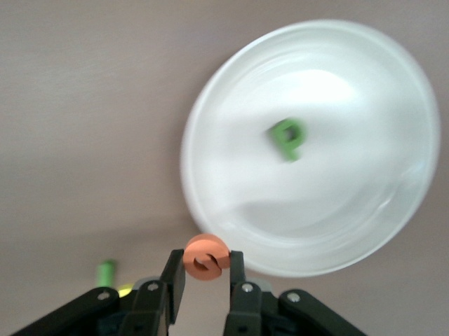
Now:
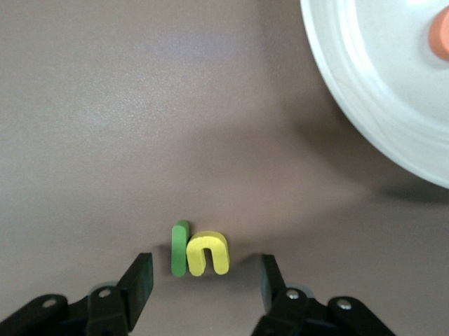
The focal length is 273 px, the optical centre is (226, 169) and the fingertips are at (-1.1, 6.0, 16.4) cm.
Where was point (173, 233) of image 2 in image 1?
[98, 271]
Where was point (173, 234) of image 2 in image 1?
[98, 271]
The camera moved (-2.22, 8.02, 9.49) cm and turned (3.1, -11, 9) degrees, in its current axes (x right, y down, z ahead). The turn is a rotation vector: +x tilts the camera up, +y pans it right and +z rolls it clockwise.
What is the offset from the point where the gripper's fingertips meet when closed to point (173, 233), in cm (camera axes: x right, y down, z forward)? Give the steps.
Match in image 1: (98, 271)
Lens distortion: small
With the camera's turn undone = (98, 271) rotated by (-3.1, 11, -9) degrees = (172, 295)
Disparity in y = 295 − 233 = 62 px
Pixels from centre = 295 − 169 = 126 px
Depth = (focal length × move down − pixels from centre × move ahead) / disparity = (273 × 8.02 − 126 × 9.49) / 62 = (2189.46 − 1195.74) / 62 = 993.72 / 62 = 16.0 cm
Right of the camera = (x − centre x) × depth / focal length = (173 − 226) × 16.0 / 273 = -3.1 cm
Down from the camera = (y − centre y) × depth / focal length = (233 − 169) × 16.0 / 273 = 3.8 cm
Offset = (right, down, depth) − fingertips = (-3.1, 3.8, 16.0) − (-1.1, 6.0, 16.4) = (-2.0, -2.2, -0.4) cm
Between the fingers? no
